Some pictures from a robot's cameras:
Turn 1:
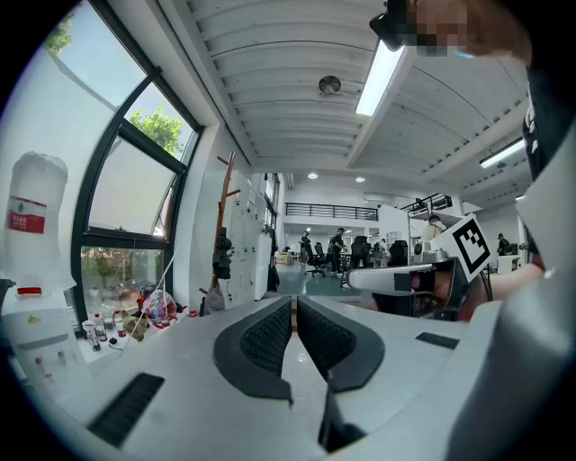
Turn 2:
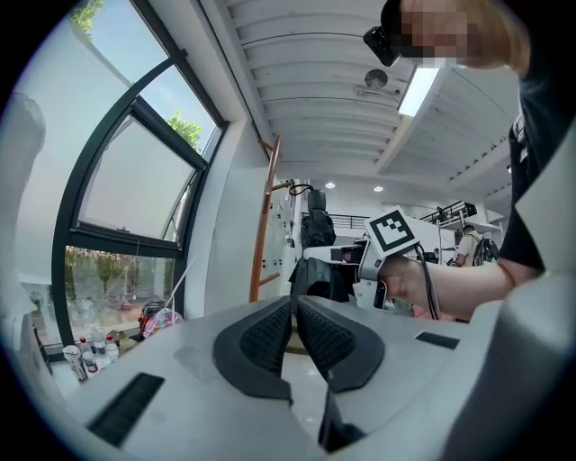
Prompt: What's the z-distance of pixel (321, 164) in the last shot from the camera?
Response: Approx. 2.27 m

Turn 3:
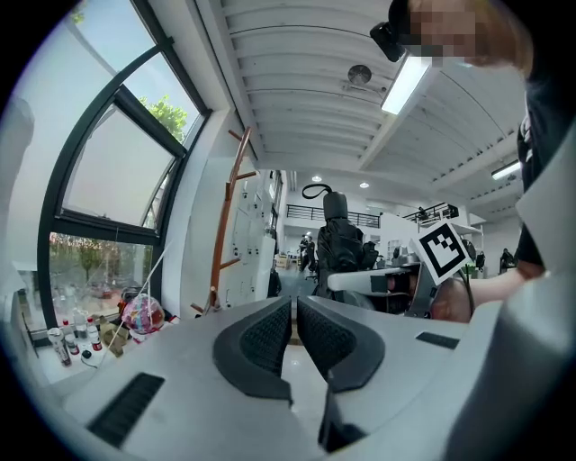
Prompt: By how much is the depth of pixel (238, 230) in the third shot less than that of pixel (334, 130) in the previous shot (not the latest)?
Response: 0.54 m

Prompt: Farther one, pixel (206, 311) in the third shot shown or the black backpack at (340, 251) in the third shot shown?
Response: Pixel (206, 311) in the third shot shown

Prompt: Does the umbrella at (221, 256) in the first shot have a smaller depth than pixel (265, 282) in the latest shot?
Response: Yes

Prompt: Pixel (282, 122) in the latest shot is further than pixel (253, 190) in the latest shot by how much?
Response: Approx. 0.39 m

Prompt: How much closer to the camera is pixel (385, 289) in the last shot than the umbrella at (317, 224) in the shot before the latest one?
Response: 0.13 m

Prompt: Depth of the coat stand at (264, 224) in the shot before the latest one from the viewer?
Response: Approx. 0.52 m

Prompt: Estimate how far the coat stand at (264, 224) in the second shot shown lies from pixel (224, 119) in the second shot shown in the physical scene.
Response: Approx. 1.58 m

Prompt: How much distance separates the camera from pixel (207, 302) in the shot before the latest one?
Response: Approx. 0.89 m

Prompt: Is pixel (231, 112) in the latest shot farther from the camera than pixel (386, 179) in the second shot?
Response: No

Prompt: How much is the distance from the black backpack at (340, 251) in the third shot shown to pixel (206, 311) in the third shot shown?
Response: Approx. 0.51 m

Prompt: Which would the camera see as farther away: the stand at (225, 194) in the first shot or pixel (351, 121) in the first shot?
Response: Pixel (351, 121) in the first shot

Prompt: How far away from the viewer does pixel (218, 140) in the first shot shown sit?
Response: Approx. 1.36 m

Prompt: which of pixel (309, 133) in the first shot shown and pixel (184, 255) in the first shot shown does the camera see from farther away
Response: Pixel (309, 133) in the first shot shown

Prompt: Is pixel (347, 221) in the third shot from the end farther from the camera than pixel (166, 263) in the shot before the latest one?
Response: Yes

